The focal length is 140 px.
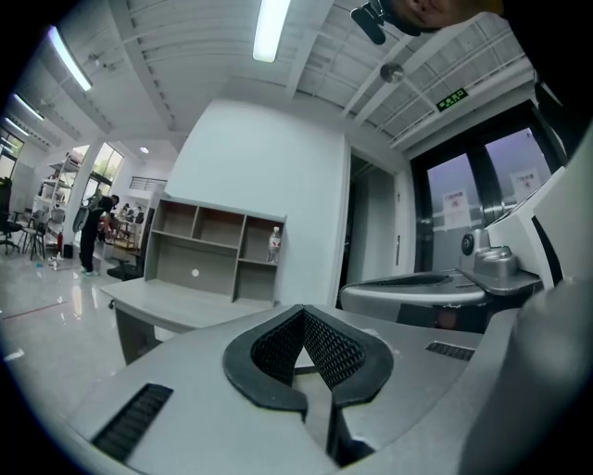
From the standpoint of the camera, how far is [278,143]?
1052 millimetres

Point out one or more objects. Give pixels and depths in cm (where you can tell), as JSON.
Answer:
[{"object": "person", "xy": [94, 232]}, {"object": "desk", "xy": [176, 303], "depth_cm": 52.8}]

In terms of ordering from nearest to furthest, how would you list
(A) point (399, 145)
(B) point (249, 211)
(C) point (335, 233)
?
1. (B) point (249, 211)
2. (C) point (335, 233)
3. (A) point (399, 145)

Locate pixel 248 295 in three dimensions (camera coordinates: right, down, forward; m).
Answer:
(-0.348, 0.398, 0.884)

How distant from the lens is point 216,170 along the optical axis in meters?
0.898

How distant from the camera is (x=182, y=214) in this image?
31.64 inches

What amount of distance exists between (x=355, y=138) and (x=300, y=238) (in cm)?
128.9

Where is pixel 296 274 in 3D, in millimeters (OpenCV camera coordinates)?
(-23, 276, 1020)

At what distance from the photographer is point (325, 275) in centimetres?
108.7

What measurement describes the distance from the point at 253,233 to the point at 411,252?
5.656ft

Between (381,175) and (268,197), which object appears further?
(381,175)

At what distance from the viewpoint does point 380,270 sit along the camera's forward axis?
1871 mm

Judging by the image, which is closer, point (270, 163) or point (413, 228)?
point (270, 163)

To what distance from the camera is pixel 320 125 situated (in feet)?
3.918

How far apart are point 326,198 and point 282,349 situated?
3.776 ft

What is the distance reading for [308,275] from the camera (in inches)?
41.13

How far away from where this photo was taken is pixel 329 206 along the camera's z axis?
113.7cm

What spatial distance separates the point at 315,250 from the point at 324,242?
0.337 ft
